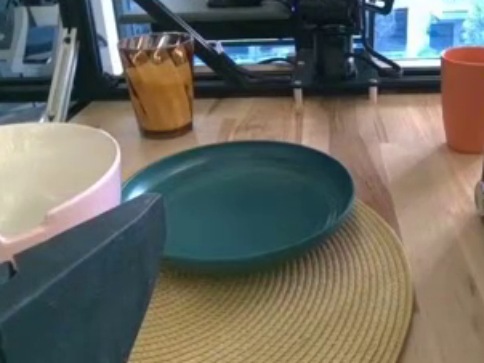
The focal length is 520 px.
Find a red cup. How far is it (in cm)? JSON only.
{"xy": [470, 65], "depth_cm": 51.8}
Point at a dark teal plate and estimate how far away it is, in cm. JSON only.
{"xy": [257, 195], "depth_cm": 47.5}
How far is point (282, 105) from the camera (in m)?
0.73
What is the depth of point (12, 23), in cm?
247.9
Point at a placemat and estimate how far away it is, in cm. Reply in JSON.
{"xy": [278, 339], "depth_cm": 31.8}
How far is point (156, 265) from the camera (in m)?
0.10
